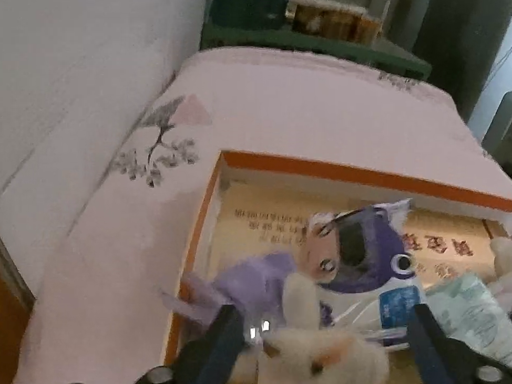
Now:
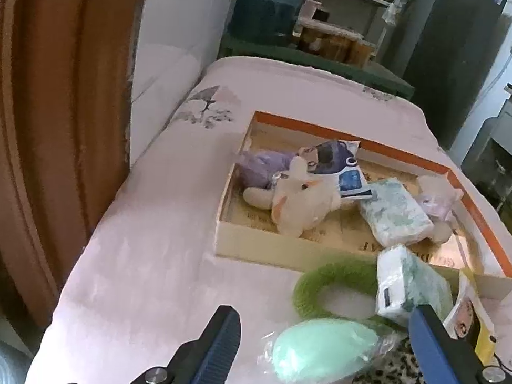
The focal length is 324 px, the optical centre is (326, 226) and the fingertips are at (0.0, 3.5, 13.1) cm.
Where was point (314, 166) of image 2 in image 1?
[332, 272]
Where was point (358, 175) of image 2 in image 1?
[417, 296]
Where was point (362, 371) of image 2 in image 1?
out of view
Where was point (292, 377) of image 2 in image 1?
out of view
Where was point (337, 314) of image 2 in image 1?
out of view
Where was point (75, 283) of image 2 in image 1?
out of view
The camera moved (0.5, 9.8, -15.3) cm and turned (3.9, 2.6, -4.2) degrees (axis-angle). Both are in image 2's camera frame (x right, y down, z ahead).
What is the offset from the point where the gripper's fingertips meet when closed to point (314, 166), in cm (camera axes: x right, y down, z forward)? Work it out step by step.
Same point in image 1: (332, 272)
Lens distortion: small
With the camera's turn undone = (332, 272) rotated by (-3.9, -2.6, 4.2) degrees = (313, 295)
Shift in y = 295 - 166 = 129 px
Pixels from centre = 295 - 226 = 69 px
Depth = (focal length * move down - pixels from centre * move ahead) / shift = (324 * 9.8 - 69 * (-15.3)) / 129 = (3175.2 - (-1055.7)) / 129 = 4230.9 / 129 = 32.8 cm
Right of the camera = (x - centre x) * depth / focal length = (314 - 326) * 32.8 / 324 = -1.2 cm
Down from the camera = (y - centre y) * depth / focal length = (166 - 226) * 32.8 / 324 = -6.1 cm
Offset = (right, down, depth) - fingertips = (-1.2, -6.1, 32.8) - (0.0, 3.5, 13.1) = (-1.2, -9.6, 19.7) cm
Between the fingers? no
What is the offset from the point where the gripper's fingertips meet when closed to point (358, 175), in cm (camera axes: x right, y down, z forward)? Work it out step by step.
Same point in image 1: (417, 296)
Lens distortion: small
With the camera's turn undone = (417, 296) rotated by (-3.9, -2.6, 4.2) degrees = (397, 325)
Shift in y = 325 - 175 = 150 px
Pixels from centre = 325 - 226 = 99 px
Depth = (focal length * move down - pixels from centre * move ahead) / shift = (324 * 9.8 - 99 * (-15.3)) / 150 = (3175.2 - (-1514.7)) / 150 = 4689.9 / 150 = 31.3 cm
Right of the camera = (x - centre x) * depth / focal length = (358 - 326) * 31.3 / 324 = 3.1 cm
Down from the camera = (y - centre y) * depth / focal length = (175 - 226) * 31.3 / 324 = -4.9 cm
Offset = (right, down, depth) - fingertips = (3.1, -4.9, 31.3) - (0.0, 3.5, 13.1) = (3.1, -8.4, 18.2) cm
Between the fingers? no
